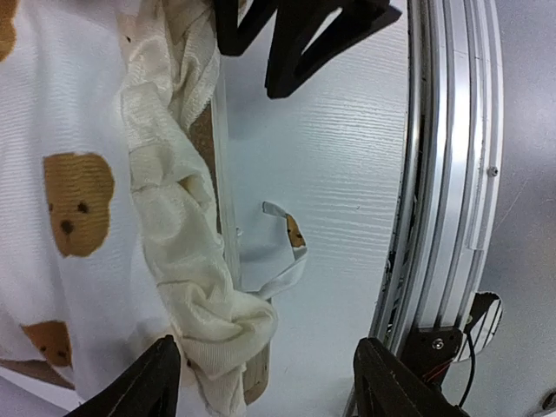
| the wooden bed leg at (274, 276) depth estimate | wooden bed leg not visible |
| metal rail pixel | (443, 174) |
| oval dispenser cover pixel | oval dispenser cover not visible |
